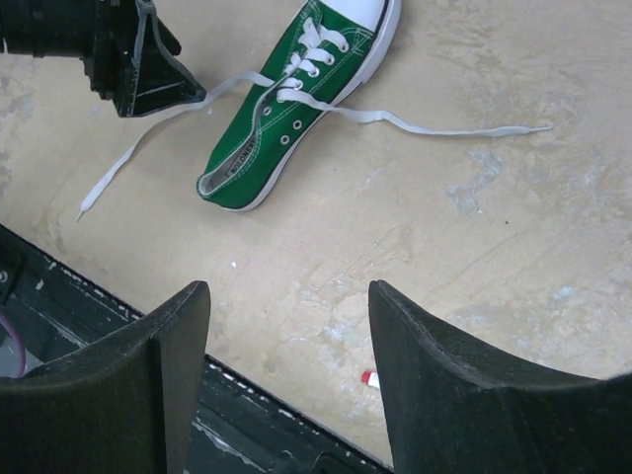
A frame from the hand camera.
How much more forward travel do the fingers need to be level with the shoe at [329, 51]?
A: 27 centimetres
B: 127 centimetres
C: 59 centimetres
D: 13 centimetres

A

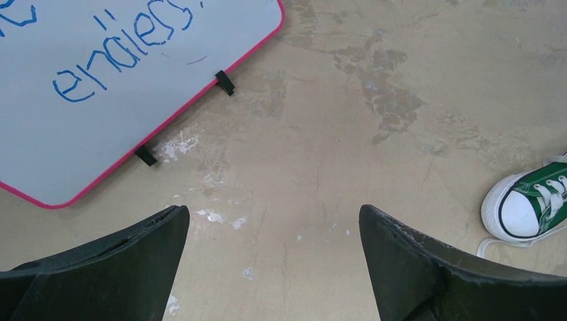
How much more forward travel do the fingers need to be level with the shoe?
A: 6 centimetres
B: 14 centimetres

B

